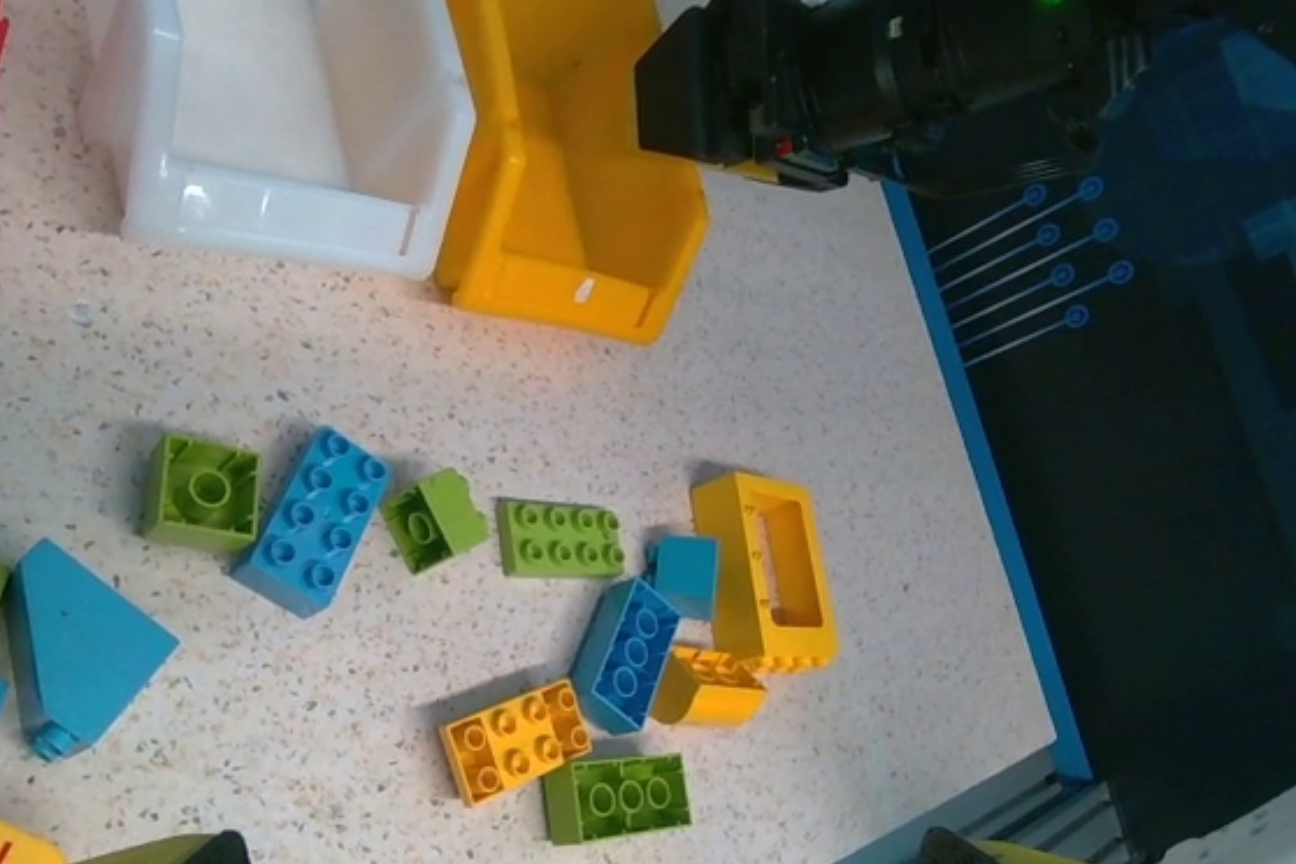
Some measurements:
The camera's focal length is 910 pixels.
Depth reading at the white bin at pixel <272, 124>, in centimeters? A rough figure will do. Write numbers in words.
Thirty-eight centimetres
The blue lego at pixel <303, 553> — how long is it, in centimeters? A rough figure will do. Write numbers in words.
Six centimetres
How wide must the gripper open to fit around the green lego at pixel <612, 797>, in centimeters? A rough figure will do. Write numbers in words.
Three centimetres
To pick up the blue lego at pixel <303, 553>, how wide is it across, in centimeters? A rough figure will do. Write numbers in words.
Three centimetres
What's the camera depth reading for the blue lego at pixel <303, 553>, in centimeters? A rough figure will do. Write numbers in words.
Thirty-two centimetres
